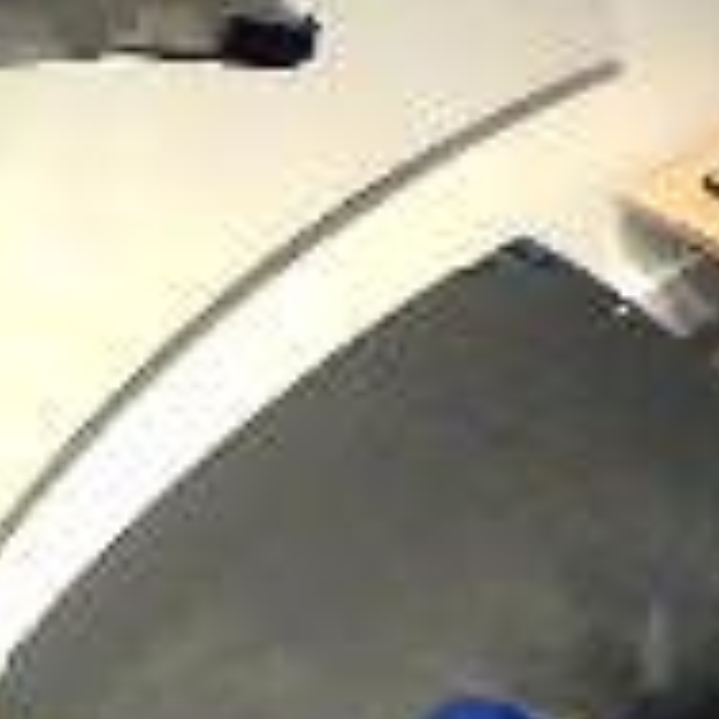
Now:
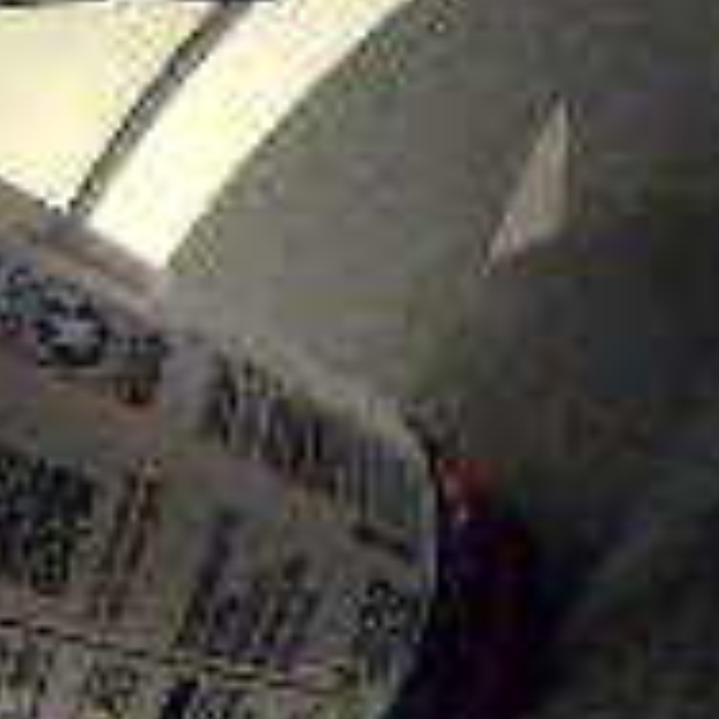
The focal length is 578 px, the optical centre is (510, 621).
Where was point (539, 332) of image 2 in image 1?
out of view
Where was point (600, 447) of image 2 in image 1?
out of view
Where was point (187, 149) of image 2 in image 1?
[239, 365]
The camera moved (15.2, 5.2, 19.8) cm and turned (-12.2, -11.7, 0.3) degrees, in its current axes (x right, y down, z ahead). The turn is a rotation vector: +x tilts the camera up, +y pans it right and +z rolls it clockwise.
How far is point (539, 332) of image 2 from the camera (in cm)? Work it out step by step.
Same point in image 1: out of view, so can't triangulate
Estimated depth ≈ 10.9 cm
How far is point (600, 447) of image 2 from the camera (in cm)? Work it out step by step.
Same point in image 1: out of view, so can't triangulate
Estimated depth ≈ 9.2 cm
